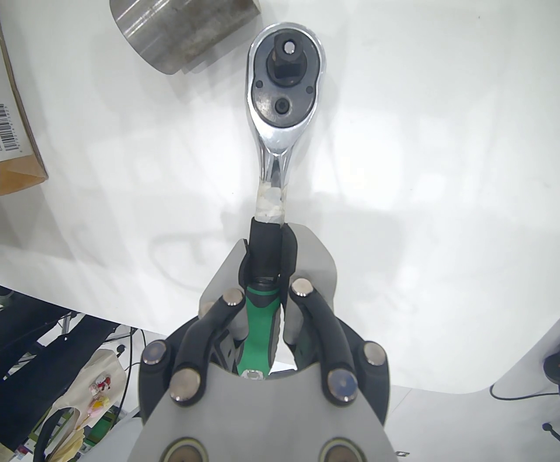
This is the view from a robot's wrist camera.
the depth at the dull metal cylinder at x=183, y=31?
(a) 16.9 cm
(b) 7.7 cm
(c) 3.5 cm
b
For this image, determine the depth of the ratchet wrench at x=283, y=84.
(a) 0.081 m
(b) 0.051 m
a
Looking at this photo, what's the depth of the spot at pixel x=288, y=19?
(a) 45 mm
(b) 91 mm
b
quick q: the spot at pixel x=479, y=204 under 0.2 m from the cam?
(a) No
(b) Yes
b
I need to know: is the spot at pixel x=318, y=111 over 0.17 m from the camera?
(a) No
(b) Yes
a
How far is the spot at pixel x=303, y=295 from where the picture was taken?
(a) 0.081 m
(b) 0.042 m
a
